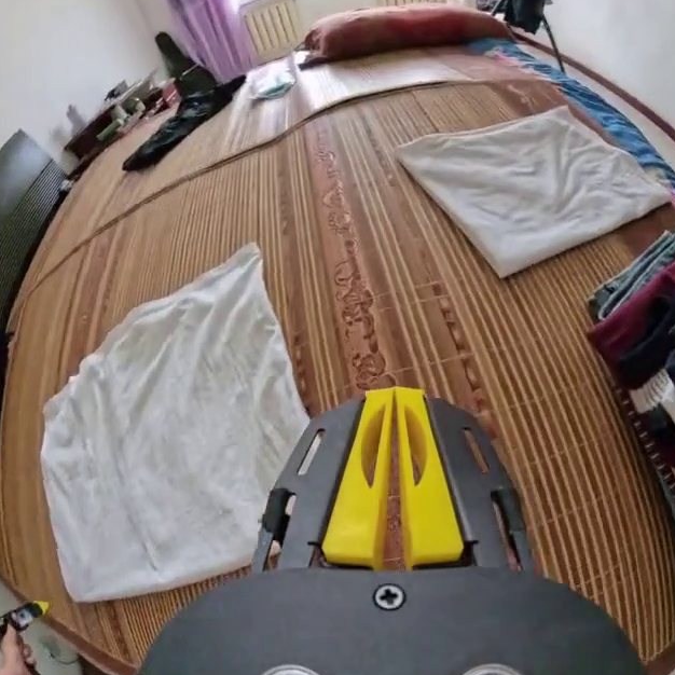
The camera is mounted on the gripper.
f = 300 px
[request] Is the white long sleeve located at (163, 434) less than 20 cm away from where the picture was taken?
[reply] Nope
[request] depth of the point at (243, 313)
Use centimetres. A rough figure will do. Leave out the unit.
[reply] 42
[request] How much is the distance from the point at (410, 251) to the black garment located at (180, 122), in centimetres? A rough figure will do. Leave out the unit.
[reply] 104
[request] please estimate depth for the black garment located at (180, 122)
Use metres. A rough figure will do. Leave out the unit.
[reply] 0.85
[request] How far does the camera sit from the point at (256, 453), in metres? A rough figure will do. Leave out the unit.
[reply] 0.34
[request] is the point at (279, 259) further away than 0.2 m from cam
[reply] Yep
